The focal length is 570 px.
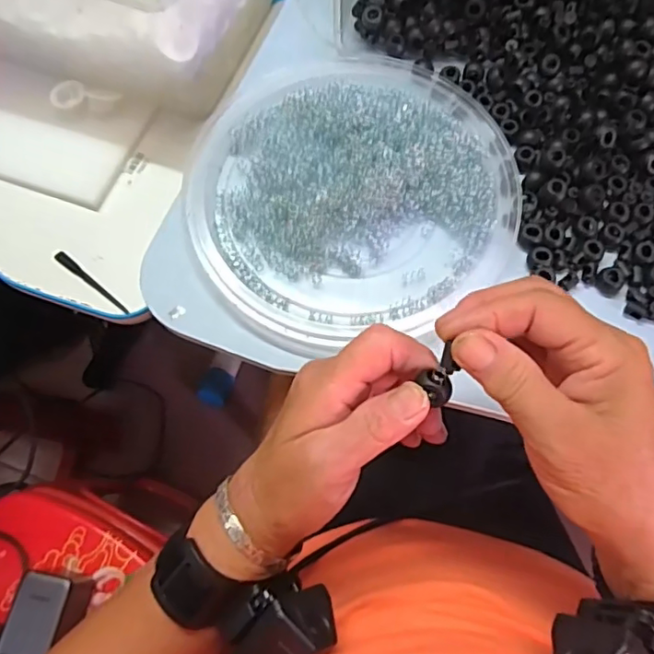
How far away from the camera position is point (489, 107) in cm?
43.9

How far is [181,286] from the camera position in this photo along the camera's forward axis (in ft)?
1.326

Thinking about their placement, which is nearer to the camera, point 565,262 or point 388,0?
point 565,262

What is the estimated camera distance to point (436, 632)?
281mm

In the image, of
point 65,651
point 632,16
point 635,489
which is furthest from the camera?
point 632,16

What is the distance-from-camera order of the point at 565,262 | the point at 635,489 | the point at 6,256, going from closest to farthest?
the point at 635,489
the point at 565,262
the point at 6,256

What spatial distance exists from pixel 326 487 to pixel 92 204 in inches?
15.32

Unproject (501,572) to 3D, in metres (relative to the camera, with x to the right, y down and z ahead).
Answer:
(0.104, 0.145, 0.332)

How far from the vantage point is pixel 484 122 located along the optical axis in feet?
1.423

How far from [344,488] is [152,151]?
0.408 metres

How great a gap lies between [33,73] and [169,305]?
31.4cm

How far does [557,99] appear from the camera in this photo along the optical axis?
436 millimetres

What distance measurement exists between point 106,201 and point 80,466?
2.029 feet

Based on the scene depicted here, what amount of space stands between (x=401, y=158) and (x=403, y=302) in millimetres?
105

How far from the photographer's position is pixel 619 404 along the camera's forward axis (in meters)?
0.220

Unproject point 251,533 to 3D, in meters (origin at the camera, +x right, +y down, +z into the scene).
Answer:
(-0.035, 0.099, 0.276)

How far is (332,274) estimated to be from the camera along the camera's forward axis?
40.2 cm

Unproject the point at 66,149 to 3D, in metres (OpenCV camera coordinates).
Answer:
(-0.243, -0.168, 0.544)

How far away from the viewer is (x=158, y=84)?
0.510 m

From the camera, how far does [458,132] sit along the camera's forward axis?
1.403ft

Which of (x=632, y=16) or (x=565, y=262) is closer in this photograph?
(x=565, y=262)

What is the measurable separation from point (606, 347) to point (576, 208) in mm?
211

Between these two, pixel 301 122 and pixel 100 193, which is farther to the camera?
pixel 100 193
